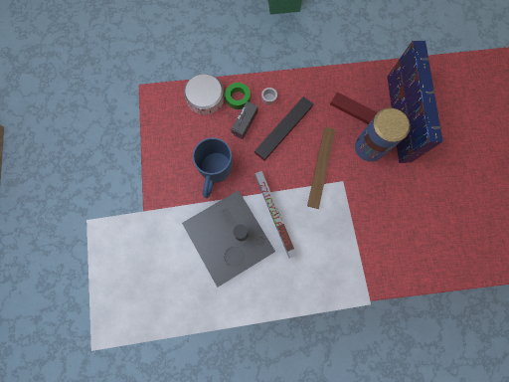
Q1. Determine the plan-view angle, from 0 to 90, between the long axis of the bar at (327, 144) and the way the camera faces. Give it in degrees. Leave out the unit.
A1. 14

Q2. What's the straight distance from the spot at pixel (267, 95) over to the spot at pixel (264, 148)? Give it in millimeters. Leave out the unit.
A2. 133

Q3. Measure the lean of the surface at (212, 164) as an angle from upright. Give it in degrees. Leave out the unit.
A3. 90

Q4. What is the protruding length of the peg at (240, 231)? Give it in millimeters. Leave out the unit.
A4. 62

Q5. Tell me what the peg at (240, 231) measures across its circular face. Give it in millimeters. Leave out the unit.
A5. 26

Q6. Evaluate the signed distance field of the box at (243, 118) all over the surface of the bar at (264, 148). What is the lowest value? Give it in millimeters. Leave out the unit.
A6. 39

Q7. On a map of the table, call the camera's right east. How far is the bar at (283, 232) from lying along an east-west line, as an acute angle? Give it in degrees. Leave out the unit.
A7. 68

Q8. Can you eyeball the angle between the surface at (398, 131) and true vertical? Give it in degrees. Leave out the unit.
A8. 89

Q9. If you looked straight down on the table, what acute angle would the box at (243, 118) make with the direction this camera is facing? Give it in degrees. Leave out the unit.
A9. 27

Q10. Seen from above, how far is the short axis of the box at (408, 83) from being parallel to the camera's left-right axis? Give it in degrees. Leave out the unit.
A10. 2

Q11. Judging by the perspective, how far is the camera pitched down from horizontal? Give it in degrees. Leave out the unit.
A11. 77

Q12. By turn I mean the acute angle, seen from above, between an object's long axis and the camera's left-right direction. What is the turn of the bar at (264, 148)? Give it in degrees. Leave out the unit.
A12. 50

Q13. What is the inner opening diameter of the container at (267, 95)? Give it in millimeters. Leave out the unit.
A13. 27

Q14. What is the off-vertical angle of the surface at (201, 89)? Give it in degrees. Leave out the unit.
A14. 90

